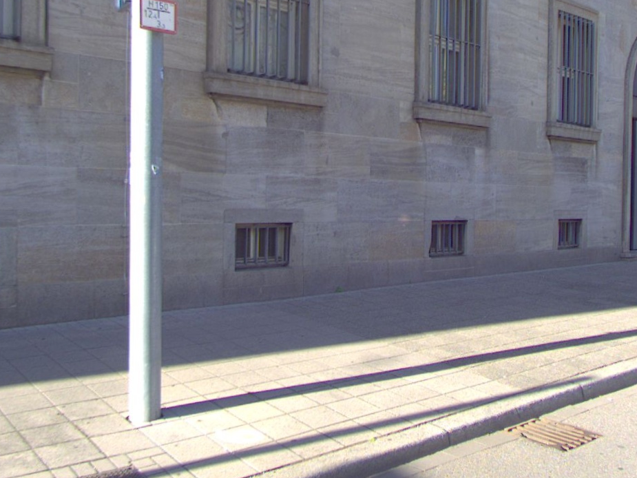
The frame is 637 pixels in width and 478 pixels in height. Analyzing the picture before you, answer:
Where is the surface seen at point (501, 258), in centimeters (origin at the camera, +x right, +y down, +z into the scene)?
(299, 31, 1105)

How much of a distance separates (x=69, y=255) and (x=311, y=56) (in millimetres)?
3693

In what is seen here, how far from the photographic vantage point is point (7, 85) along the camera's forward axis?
637cm

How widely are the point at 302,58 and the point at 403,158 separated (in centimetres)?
206

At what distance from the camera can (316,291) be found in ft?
28.5

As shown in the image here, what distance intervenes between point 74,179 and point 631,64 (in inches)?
444

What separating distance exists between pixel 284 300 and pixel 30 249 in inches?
111

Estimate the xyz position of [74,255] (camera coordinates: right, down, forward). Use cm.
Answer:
(-239, 15, 683)

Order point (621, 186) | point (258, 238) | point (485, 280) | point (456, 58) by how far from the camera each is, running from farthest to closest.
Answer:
1. point (621, 186)
2. point (456, 58)
3. point (485, 280)
4. point (258, 238)

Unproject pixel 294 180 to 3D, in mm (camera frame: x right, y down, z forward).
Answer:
(-291, -699, 8419)

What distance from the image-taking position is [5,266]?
6.47 meters

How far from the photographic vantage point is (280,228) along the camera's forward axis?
8.54 m

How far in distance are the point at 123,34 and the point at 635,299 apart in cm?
709

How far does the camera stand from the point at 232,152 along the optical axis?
310 inches

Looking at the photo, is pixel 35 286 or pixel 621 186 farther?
pixel 621 186

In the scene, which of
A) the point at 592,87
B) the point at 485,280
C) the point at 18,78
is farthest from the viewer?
the point at 592,87

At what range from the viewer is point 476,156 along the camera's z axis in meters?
10.5

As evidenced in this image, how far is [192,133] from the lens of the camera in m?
7.54

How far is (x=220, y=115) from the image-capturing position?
25.4 feet

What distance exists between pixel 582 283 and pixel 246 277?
5.16 metres

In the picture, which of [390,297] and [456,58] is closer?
[390,297]

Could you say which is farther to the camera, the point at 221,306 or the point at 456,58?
the point at 456,58

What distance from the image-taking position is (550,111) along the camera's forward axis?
463 inches
